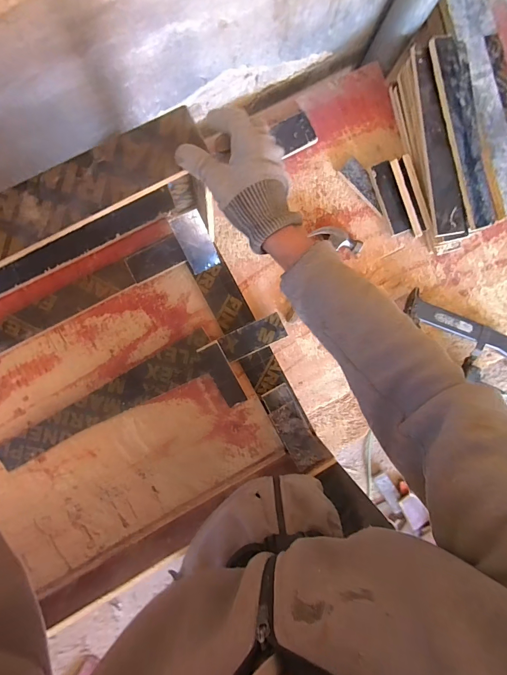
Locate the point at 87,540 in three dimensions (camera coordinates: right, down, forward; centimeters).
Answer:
(-37.3, 45.8, 75.8)

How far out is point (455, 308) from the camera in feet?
2.753

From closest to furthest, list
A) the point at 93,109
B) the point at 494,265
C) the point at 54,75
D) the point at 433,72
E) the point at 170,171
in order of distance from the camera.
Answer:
1. the point at 170,171
2. the point at 54,75
3. the point at 93,109
4. the point at 433,72
5. the point at 494,265

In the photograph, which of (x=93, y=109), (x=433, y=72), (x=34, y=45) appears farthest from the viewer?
(x=433, y=72)

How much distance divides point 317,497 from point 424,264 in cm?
61.5

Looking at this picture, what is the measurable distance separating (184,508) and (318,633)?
614mm

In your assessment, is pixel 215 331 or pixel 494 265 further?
pixel 494 265

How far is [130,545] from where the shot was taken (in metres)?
0.742

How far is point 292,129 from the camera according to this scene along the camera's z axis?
0.757 meters

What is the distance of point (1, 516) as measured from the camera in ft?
2.419

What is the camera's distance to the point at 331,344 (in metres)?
0.367

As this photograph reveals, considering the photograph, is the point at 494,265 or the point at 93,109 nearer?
the point at 93,109

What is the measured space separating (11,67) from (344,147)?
63.6cm

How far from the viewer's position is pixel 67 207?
1.180ft

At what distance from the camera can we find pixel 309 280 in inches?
13.48

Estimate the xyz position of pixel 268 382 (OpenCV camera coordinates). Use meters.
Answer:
(0.035, 0.106, 0.780)

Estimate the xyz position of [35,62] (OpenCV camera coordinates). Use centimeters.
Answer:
(-29.0, -36.7, 44.8)

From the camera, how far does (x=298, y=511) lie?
19.00 inches

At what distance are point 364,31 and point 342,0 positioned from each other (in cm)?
15.0

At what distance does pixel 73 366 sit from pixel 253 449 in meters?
0.451

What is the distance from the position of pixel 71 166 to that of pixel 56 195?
1.36 inches

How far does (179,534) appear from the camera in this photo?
691 mm

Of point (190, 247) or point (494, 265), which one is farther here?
point (494, 265)
